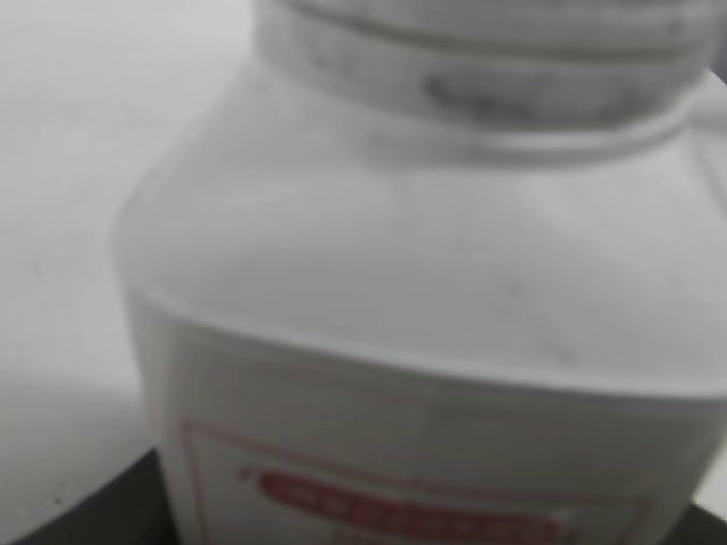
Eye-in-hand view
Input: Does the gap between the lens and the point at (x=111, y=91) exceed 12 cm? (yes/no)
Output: yes
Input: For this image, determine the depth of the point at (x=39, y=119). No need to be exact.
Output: 23 cm
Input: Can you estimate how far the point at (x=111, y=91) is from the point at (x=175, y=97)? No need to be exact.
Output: 3 cm
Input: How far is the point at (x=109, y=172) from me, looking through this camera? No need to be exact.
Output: 22 cm
